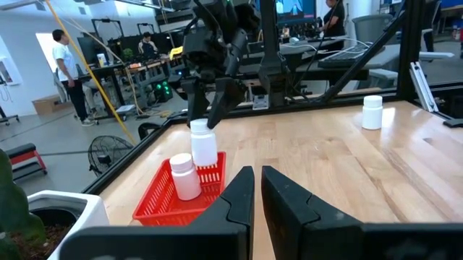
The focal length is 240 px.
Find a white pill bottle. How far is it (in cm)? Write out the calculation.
Location: (203, 136)
Edges: (202, 118), (205, 165)
Size in pixels = √((205 - 202)² + (165 - 118)²) = 47 px
Real size ≈ 7.4 cm
Depth = focal length × real size / size in pixels = 240 × 7.4 / 47 = 37.8 cm
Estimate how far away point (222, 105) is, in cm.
36.1
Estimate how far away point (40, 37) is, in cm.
452.6
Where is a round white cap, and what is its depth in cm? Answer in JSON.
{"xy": [372, 100], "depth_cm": 51.4}
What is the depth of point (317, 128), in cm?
57.4
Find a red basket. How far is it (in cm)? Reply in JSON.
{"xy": [172, 213], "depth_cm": 27.6}
